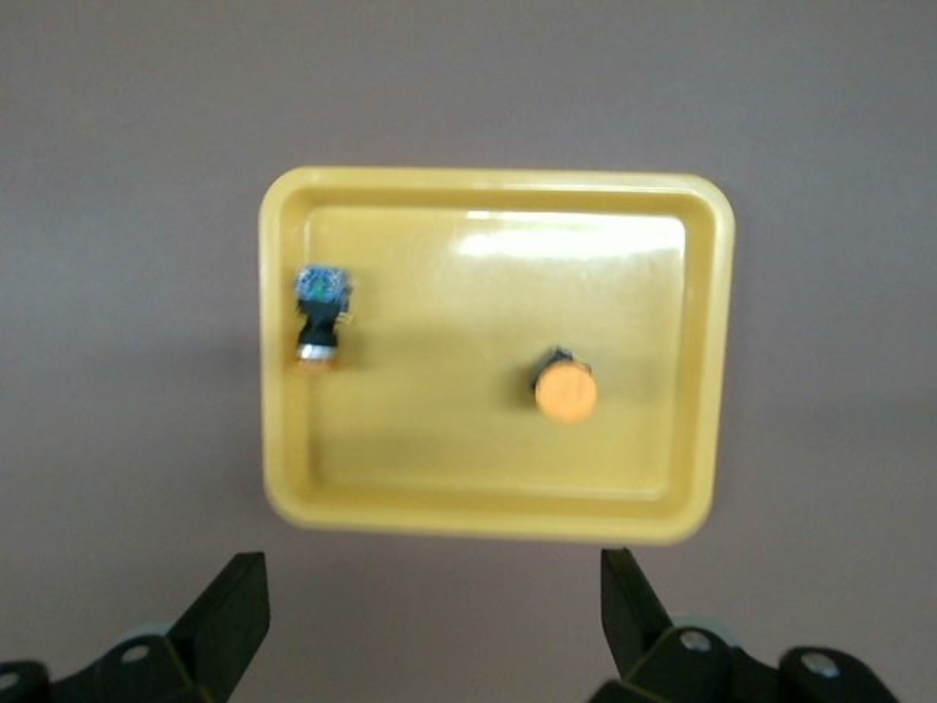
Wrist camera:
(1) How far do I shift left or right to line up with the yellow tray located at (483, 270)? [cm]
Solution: Right 2.2 cm
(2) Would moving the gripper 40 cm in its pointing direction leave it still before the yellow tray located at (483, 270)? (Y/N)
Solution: N
